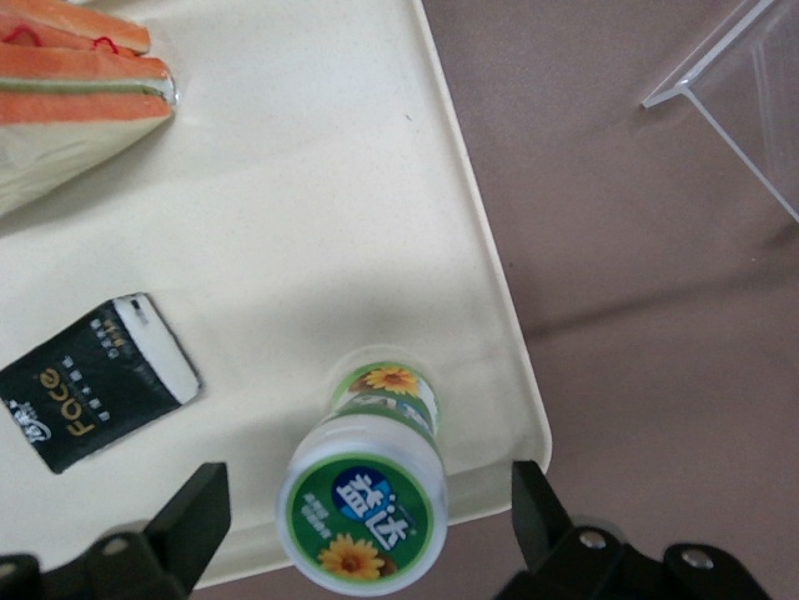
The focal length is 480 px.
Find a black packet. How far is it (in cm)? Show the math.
Position in the image: (94, 398)
Opposite edges: (64, 330), (128, 433)
Size in the image = √((128 - 64)² + (433 - 330)²) = 121 px
True size ≈ 5.1 cm
Distance from the camera = focal length · true size / size in the image = 480 · 5.1 / 121 = 20.2 cm
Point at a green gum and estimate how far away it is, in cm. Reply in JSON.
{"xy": [368, 481], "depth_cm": 14.4}
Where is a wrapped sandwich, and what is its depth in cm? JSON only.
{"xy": [76, 94], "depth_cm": 16.8}
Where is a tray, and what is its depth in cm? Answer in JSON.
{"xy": [323, 225], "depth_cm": 21.4}
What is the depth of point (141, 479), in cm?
24.1
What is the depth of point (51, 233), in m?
0.22
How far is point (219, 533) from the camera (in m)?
0.13
